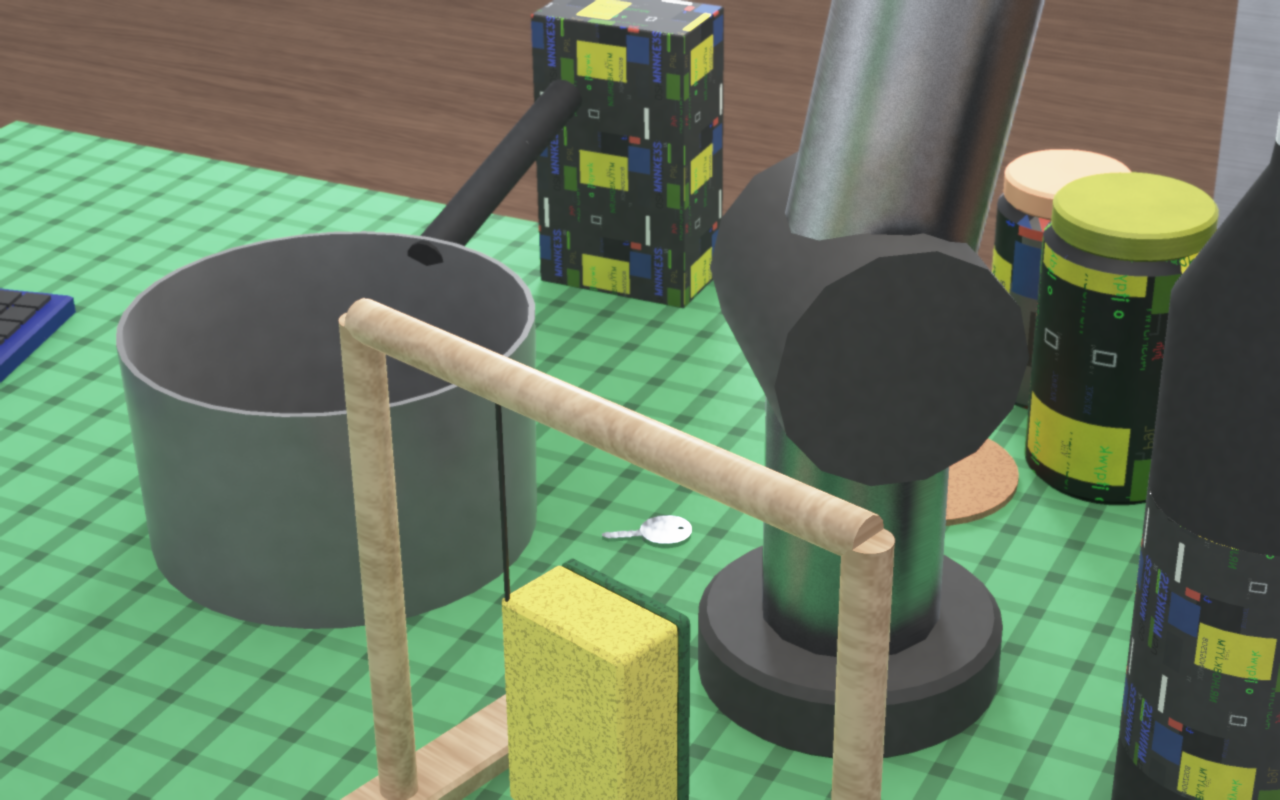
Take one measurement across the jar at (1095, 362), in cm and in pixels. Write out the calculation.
True size ≈ 16.5 cm
Edges: (1062, 492), (1144, 173)
Size in pixels = √((1144 - 1062)² + (492 - 173)²) = 329 px
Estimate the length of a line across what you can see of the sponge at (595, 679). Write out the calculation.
True size ≈ 6.9 cm
Edges: (505, 679), (689, 679)
Size in pixels = 689 - 505 = 184 px
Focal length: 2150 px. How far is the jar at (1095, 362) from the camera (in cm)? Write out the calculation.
Depth = focal length · true size / size in pixels = 2150 · 16.5 / 329 = 107.8 cm
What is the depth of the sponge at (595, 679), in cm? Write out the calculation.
Depth = focal length · true size / size in pixels = 2150 · 6.9 / 184 = 80.6 cm
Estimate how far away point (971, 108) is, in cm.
80.9
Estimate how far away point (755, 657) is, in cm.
92.2
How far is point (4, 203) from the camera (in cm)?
145.3
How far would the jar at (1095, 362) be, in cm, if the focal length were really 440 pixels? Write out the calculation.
Depth = focal length · true size / size in pixels = 440 · 16.5 / 329 = 22.1 cm
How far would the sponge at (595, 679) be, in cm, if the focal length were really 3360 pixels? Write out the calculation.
Depth = focal length · true size / size in pixels = 3360 · 6.9 / 184 = 126.0 cm
